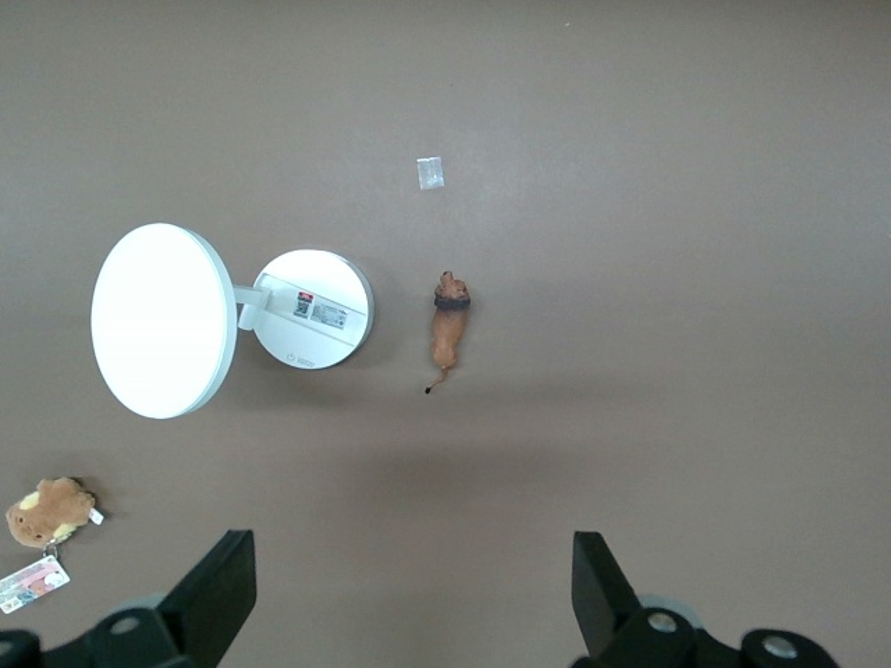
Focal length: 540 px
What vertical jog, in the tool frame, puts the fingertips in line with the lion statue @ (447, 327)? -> 4.4cm up
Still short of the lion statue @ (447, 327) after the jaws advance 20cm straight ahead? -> Yes
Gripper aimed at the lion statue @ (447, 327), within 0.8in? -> No
